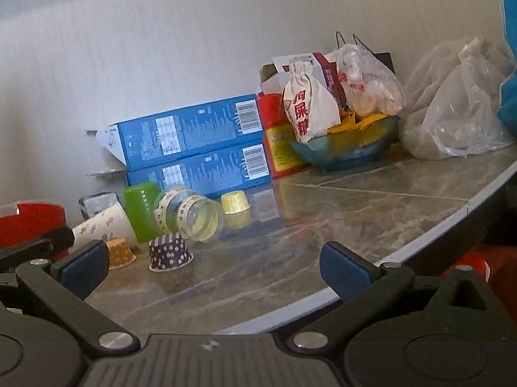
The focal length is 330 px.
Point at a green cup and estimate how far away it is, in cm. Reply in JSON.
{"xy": [141, 211], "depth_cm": 46.7}
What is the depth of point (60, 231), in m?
0.23
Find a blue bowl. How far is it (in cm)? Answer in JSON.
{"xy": [348, 144], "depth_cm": 56.6}
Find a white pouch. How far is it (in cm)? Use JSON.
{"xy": [308, 112], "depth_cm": 62.1}
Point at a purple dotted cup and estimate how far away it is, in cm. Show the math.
Location: (170, 253)
Endpoints: (149, 257), (188, 248)
Size in pixels = sqrt((188 - 149)^2 + (257 - 248)^2) = 40 px
Physical size: about 4.2 cm
Depth = focal length * physical size / size in pixels = 330 * 4.2 / 40 = 34.6 cm
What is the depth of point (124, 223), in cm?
41.4
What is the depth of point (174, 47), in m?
0.94
